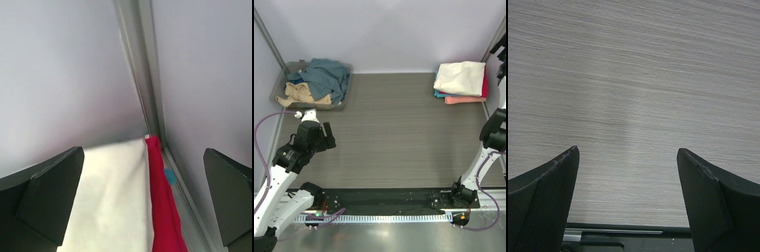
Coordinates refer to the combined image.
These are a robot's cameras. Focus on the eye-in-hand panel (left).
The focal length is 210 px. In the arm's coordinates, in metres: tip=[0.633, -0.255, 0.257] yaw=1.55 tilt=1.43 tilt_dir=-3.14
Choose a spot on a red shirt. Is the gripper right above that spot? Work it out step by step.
Red shirt: at (162, 215)
Going straight down, the gripper lands at: (157, 200)
Error right in the image ≈ 0.005 m
Error up in the image ≈ -0.018 m
Image right, in the arm's axes = (cos(yaw), sin(yaw)) = (cos(1.55), sin(1.55)) = (0.021, 1.000)
Image up, in the arm's axes = (-sin(yaw), cos(yaw)) = (-1.000, 0.021)
Move = error right × image right + error up × image up = 0.005 × (0.021, 1.000) + (-0.018) × (-1.000, 0.021) = (0.018, 0.005) m
Goal = tip + move = (0.633, -0.255) + (0.018, 0.005) = (0.651, -0.250) m
Distance to move = √(0.018² + 0.005²) = 0.019 m
Lined up (within 0.02 m)? 0.019 < 0.02, so yes
